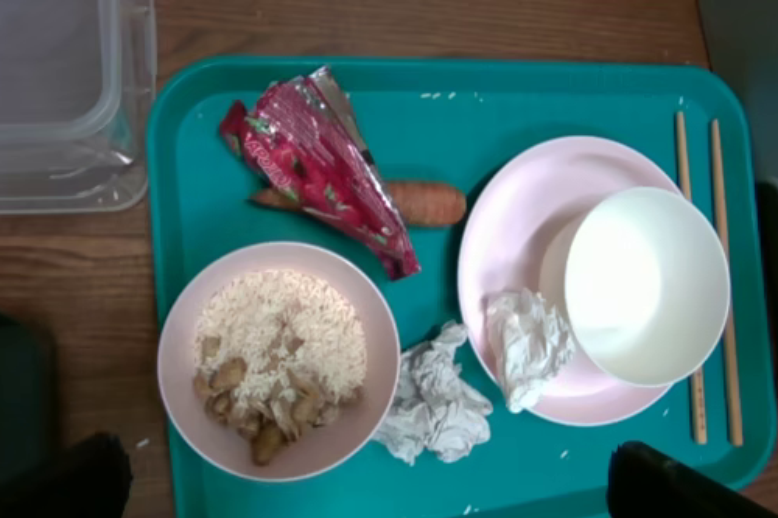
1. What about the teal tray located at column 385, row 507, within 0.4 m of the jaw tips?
Yes
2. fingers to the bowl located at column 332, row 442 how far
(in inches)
Around 7.3 in to the bowl located at column 332, row 442.
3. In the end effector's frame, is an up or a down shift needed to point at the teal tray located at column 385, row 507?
It's down in the gripper's frame.
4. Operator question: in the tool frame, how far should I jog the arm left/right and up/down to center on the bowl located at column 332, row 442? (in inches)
Move 0.8 in to the left and 4.9 in down.
